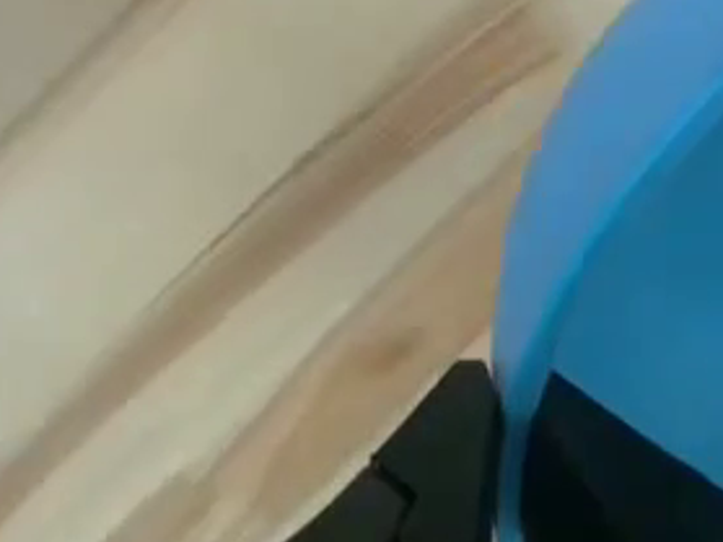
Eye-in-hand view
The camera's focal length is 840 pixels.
Give me the depth of point (9, 141). In m, please. Just the number. -> 0.197
Depth to point (436, 519), please. In m, please. Just the number. -> 0.065
distance camera point (312, 444)
In m, please. Just the number. -> 0.262
